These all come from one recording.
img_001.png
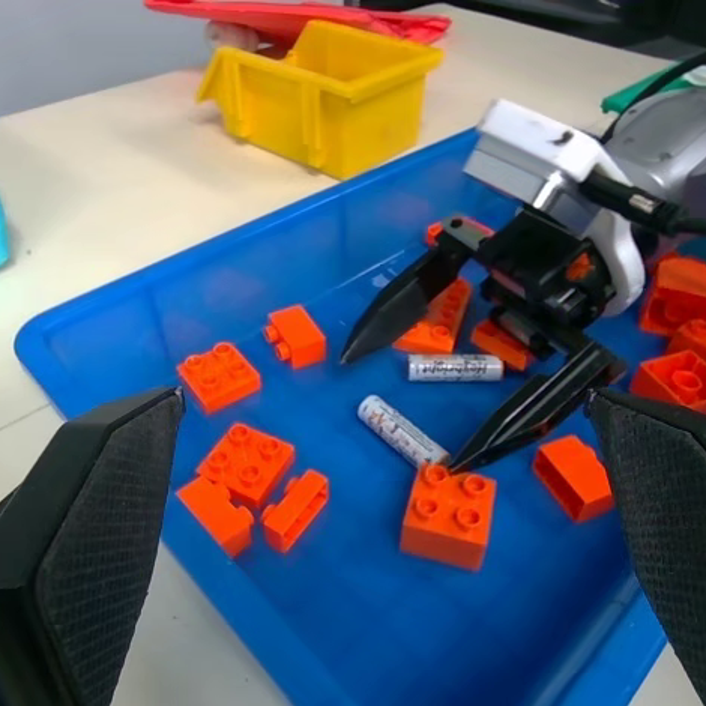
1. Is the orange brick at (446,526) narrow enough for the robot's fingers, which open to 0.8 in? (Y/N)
N.
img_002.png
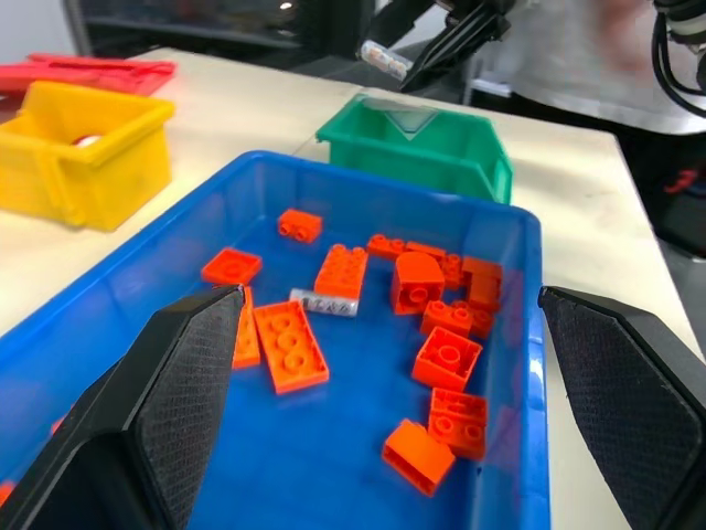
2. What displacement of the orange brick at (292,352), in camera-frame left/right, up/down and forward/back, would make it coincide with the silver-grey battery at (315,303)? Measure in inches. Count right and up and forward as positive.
(+0.4, +1.0, +1.4)
